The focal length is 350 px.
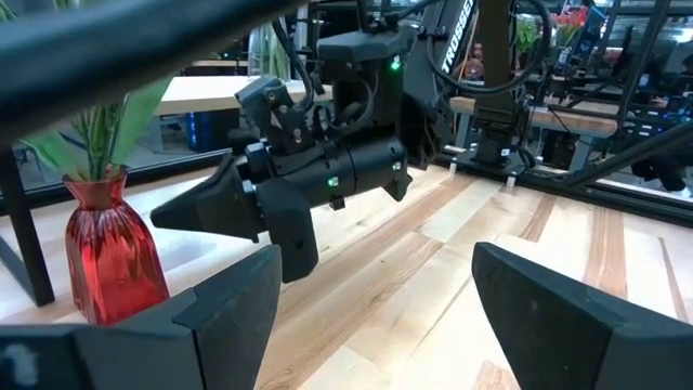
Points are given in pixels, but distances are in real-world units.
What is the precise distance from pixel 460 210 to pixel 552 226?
12.4 cm

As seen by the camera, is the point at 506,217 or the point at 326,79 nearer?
the point at 326,79

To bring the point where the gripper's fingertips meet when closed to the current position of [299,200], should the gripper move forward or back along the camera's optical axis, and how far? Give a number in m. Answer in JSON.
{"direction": "forward", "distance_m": 0.104}

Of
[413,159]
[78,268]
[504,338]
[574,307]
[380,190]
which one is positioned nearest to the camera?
[574,307]

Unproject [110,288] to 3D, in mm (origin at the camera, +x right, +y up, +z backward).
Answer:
(-167, -64, -244)

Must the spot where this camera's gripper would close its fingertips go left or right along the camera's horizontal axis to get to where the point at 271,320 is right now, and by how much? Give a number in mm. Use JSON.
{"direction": "left", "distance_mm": 31}

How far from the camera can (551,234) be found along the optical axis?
0.456m

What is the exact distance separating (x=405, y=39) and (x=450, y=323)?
0.761ft

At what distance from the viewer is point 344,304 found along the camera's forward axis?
300mm

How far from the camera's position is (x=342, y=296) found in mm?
311

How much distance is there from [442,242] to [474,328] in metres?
0.143

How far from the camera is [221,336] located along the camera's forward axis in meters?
0.067

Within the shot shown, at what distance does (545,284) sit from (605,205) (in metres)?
0.617

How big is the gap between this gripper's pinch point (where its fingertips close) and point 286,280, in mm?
129

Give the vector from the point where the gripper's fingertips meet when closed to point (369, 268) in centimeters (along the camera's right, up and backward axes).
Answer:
(1.1, -5.1, -24.5)

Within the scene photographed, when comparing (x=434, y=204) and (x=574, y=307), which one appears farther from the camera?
(x=434, y=204)

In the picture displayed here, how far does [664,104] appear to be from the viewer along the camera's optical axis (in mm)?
2224

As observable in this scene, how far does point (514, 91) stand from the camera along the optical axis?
0.574m

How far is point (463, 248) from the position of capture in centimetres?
40.4

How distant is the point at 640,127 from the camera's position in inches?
84.03

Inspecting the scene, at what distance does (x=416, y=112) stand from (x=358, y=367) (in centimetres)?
20.8

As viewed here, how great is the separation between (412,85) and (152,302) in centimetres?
28.0

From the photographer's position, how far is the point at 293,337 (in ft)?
0.860

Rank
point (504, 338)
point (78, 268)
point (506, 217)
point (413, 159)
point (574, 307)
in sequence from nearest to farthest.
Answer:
point (574, 307) < point (504, 338) < point (78, 268) < point (413, 159) < point (506, 217)

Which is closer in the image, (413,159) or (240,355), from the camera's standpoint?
(240,355)

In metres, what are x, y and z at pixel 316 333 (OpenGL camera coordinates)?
(-0.024, -0.103, -0.267)

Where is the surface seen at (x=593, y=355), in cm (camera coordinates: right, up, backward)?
(4.3, -2.8, -6.1)
